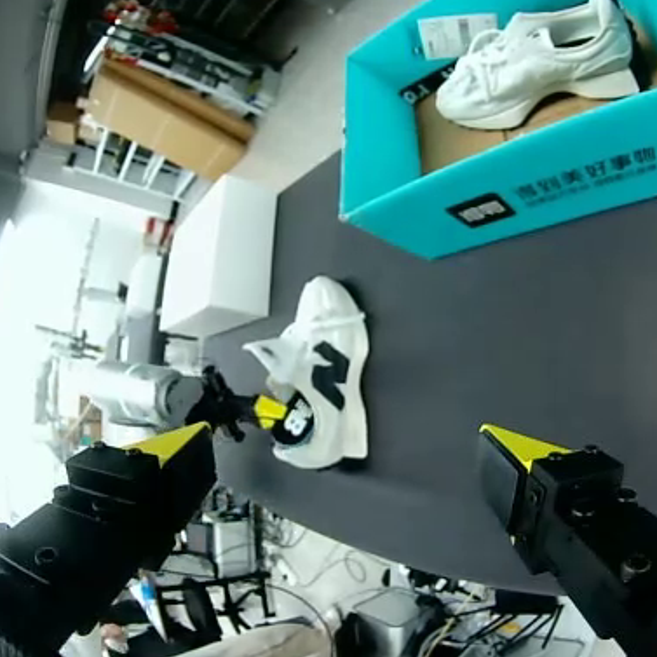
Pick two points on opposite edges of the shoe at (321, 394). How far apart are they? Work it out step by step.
Real size ≈ 22.9 cm
Edge pixels: (297, 308), (340, 459)
Apparent size = √((340 - 297)² + (459 - 308)²) = 157 px
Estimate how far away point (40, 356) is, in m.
1.338
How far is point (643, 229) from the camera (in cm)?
27.5
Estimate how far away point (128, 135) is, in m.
3.038
